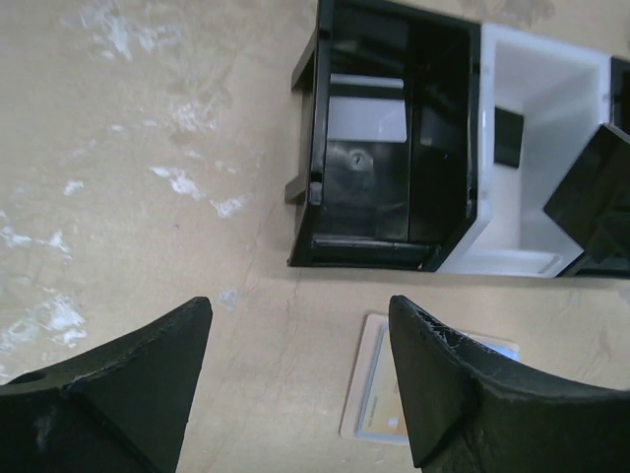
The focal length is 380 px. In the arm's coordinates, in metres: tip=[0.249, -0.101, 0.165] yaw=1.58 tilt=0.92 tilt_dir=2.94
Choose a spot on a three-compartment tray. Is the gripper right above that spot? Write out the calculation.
Three-compartment tray: pixel (359, 251)
Where the gripper would land: (255, 284)
Error right in the image ~ 0.070 m
Error up in the image ~ 0.024 m
Image right, in the arm's axes = (cos(yaw), sin(yaw)) = (cos(1.58), sin(1.58)) = (-0.009, 1.000)
Image up, in the arm's axes = (-sin(yaw), cos(yaw)) = (-1.000, -0.009)
Move = error right * image right + error up * image up = 0.070 * (-0.009, 1.000) + 0.024 * (-1.000, -0.009) = (-0.025, 0.070) m
Goal = tip + move = (0.249, -0.101) + (-0.025, 0.070) = (0.224, -0.031) m
Distance to move = sqrt((-0.025)**2 + 0.070**2) = 0.074 m
Lined up (within 0.02 m)? 0.074 >= 0.02, so no
